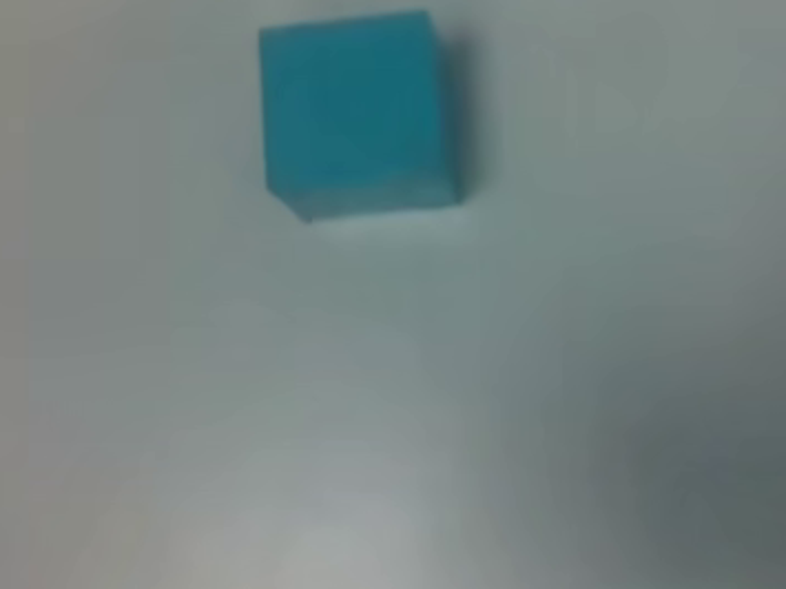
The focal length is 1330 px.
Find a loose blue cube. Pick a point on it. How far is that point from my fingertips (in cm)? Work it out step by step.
Where the fingertips would meet: at (501, 574), depth: about 12.0 cm
Loose blue cube: at (355, 114), depth: about 29.6 cm
Forward = object depth - fingertip depth = 29.6 - 12.0 = 17.6 cm
Right of the fingertips: about -2.5 cm
Down from the fingertips: about -5.7 cm
Distance = sqrt(forward^2 + right^2 + down^2) = sqrt(17.6^2 + (-2.5)^2 + (-5.7)^2) = 18.7 cm
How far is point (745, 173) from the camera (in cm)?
32.6
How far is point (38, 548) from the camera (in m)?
0.319
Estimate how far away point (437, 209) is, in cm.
32.9
